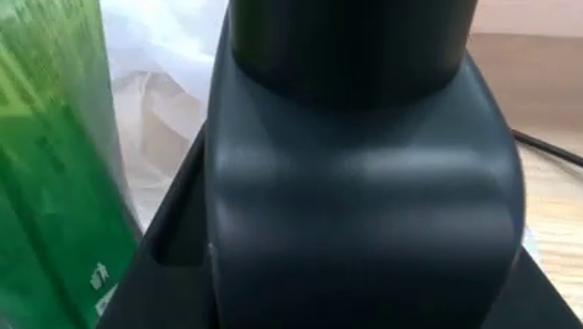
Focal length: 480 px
1. Compute the depth of pixel <538, 175> in camera coordinates. A rough figure will do.
~26 cm
2. Give me the depth of pixel <493, 67>. A rough figure will do.
~35 cm
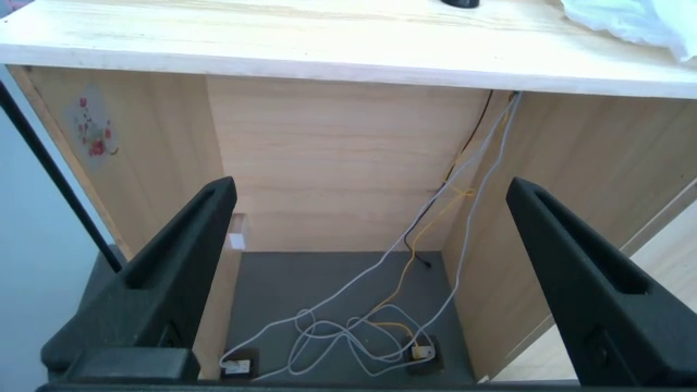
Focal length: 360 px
3. Compute the depth of the bag at <632, 22> in camera coordinates. A rough figure will do.
~42 cm
4. Give me the depth of pixel <380, 222>. A rough figure will do.
~127 cm
